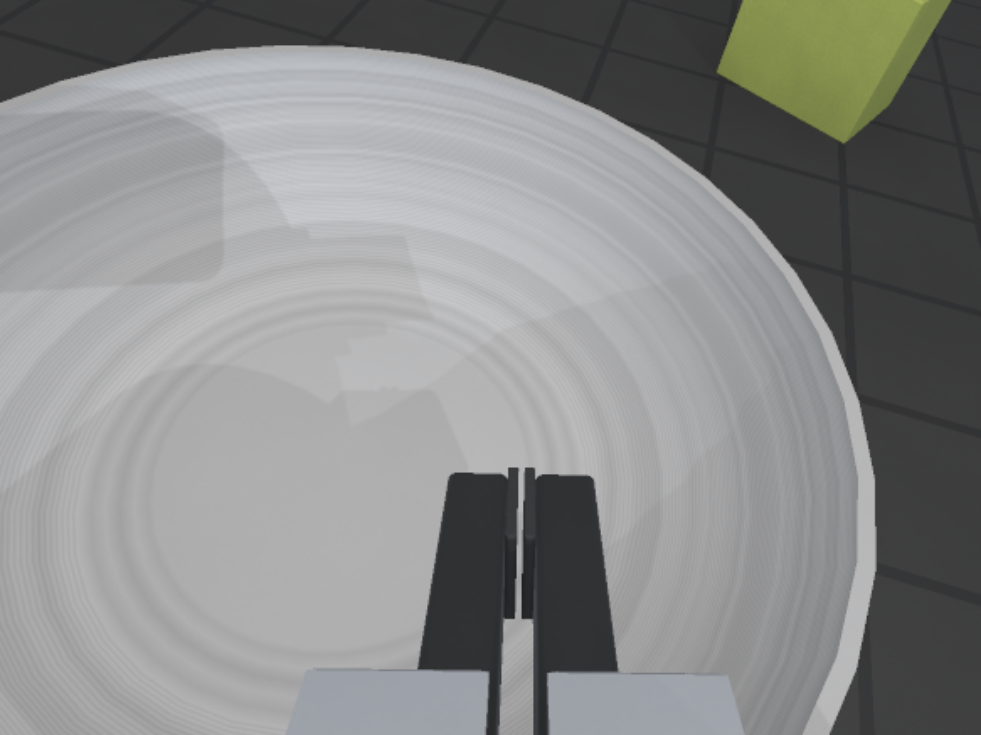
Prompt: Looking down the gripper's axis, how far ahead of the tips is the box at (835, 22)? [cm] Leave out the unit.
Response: 19.0

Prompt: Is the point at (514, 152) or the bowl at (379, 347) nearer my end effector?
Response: bowl

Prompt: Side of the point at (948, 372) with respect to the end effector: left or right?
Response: right

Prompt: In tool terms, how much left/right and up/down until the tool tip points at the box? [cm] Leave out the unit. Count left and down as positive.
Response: [-11.1, -6.1]

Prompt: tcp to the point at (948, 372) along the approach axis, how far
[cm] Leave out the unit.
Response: 9.2

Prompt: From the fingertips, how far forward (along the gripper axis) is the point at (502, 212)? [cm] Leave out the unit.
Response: 9.8

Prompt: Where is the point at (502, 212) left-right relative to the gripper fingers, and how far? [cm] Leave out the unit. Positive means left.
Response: 0.6

